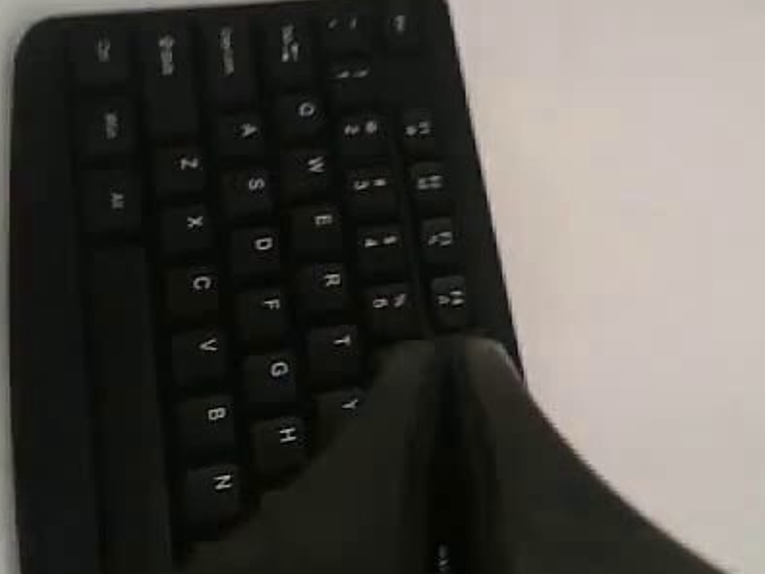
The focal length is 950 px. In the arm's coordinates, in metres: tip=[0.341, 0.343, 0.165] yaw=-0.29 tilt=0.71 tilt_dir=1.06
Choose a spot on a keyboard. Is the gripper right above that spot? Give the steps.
Keyboard: at (248, 194)
Going straight down, the gripper lands at: (312, 492)
Gap right in the image ~ -0.026 m
Gap up in the image ~ 0.086 m
Image right, in the arm's axes = (cos(yaw), sin(yaw)) = (cos(-0.29), sin(-0.29)) = (0.958, -0.286)
Image up, in the arm's axes = (-sin(yaw), cos(yaw)) = (0.286, 0.958)
Move = gap right * image right + gap up * image up = -0.026 * (0.958, -0.286) + 0.086 * (0.286, 0.958) = (0.000, 0.090) m
New position = tip + move = (0.341, 0.343) + (0.000, 0.090) = (0.341, 0.433) m
Length of the move = sqrt(0.000**2 + 0.090**2) = 0.090 m
Lined up (within 0.02 m)? 0.090 >= 0.02, so no
